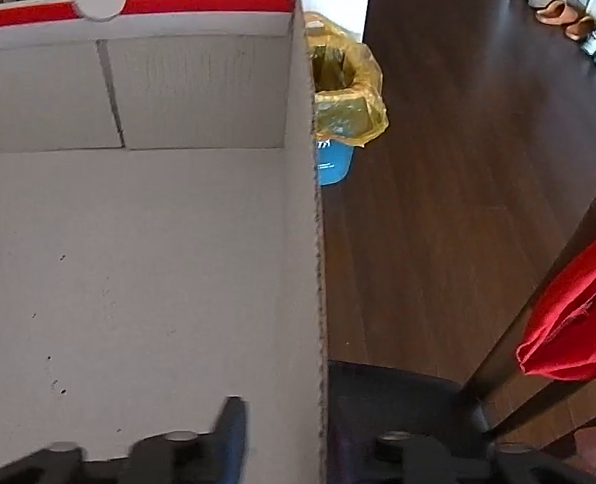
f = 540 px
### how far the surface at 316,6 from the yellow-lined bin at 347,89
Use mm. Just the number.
268

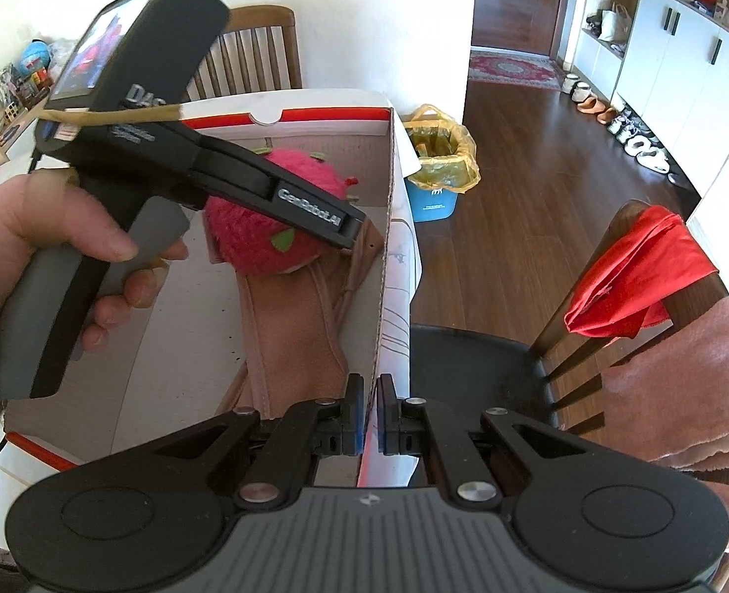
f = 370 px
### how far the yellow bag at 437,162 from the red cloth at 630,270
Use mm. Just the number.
838

